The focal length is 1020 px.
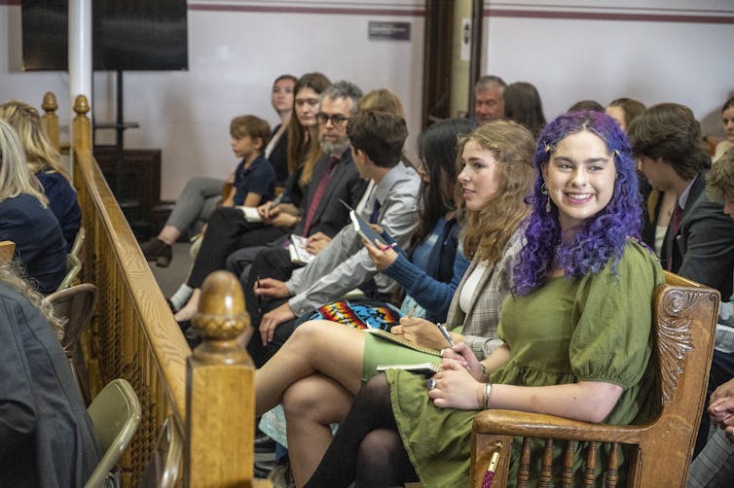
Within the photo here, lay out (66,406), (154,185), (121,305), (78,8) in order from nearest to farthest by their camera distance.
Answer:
(66,406) < (121,305) < (78,8) < (154,185)

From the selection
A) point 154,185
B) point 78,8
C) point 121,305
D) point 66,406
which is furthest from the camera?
point 154,185

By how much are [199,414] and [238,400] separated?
5 cm

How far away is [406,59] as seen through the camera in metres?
7.50

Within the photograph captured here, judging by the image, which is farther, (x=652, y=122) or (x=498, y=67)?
(x=498, y=67)

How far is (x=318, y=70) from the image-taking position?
291 inches

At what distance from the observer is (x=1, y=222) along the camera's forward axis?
11.2 ft

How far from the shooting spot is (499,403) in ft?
6.98

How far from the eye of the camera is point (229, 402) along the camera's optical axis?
1.35 m

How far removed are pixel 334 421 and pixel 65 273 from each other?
4.73 ft

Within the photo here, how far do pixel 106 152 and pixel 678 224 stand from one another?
15.8ft

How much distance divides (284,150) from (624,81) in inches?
88.3

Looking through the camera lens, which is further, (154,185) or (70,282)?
(154,185)

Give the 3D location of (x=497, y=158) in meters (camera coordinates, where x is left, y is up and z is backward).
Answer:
(-0.35, 0.23, -2.77)

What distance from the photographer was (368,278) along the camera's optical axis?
11.7 ft

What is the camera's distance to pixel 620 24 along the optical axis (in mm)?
6383

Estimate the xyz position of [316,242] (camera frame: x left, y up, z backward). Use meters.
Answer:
(0.20, 0.01, -4.14)

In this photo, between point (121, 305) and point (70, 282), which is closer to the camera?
point (121, 305)

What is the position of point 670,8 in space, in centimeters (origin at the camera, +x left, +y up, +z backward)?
(-189, 147, -638)

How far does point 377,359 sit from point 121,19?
4.73 m

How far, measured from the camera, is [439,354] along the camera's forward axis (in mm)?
2611

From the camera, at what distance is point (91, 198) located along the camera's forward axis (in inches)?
171

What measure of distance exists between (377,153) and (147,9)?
3608mm
